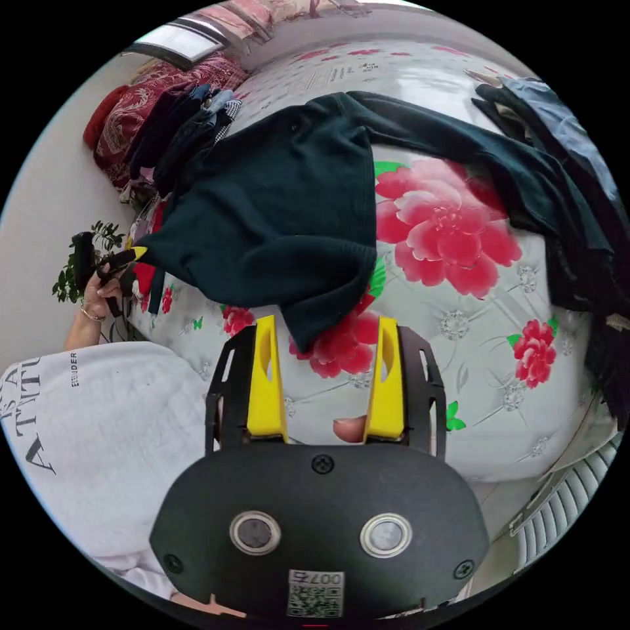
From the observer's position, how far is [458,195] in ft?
0.646

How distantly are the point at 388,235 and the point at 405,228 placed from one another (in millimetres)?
30

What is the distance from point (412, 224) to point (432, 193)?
7.3cm

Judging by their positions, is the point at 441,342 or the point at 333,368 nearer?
the point at 441,342

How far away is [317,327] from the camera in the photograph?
28.0 centimetres

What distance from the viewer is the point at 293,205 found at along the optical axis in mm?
306

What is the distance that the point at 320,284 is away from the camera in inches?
10.86

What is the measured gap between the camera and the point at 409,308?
23.5 centimetres

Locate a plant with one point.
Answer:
(66, 278)

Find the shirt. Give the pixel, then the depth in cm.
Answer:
[275, 197], 32.3 cm

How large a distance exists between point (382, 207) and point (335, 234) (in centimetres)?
9.1

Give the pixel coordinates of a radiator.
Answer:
[570,504]

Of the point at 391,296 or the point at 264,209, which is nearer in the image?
the point at 391,296

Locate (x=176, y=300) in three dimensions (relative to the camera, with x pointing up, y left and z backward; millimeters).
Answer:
(69, 468, -511)

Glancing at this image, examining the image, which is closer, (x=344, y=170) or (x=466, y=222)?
(x=466, y=222)

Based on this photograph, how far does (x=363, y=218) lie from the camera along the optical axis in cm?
25.7

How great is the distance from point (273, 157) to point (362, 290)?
15.46 inches

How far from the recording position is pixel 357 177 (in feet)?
0.851

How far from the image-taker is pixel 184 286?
1.605ft

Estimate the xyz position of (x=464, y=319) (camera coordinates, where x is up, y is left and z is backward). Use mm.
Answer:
(3, -203, -201)
